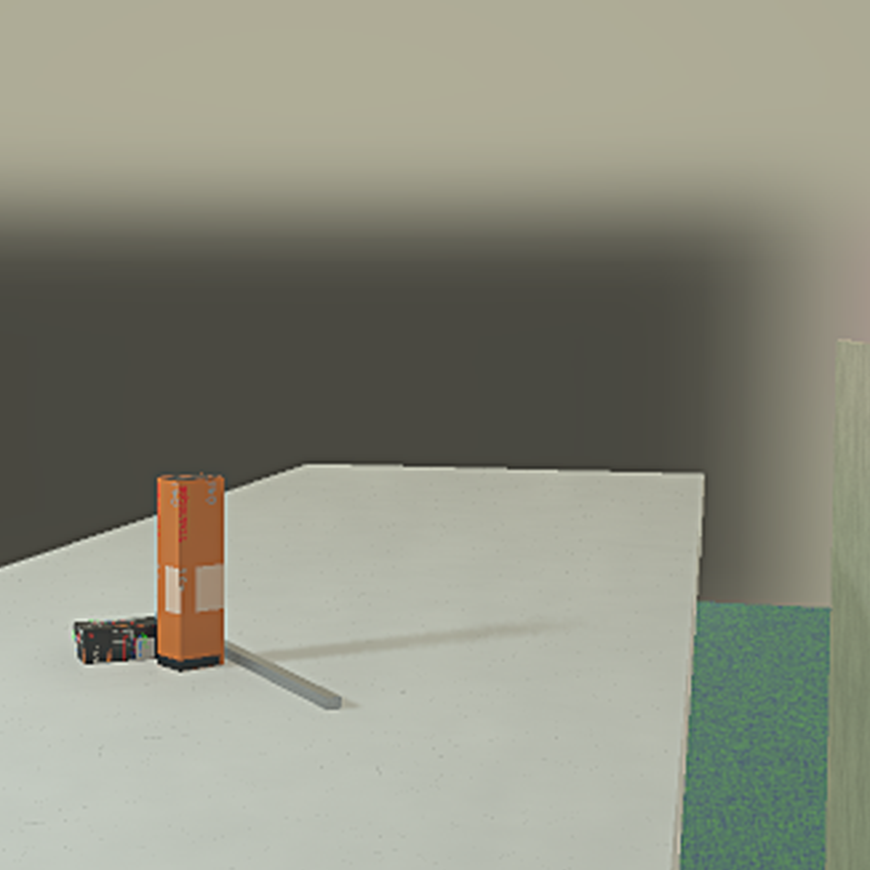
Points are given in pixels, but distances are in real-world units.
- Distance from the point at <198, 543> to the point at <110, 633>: 4 in
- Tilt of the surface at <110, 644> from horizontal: 89°
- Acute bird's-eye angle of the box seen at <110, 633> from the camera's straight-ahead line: 64°
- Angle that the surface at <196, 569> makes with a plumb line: 0°
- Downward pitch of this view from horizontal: 4°
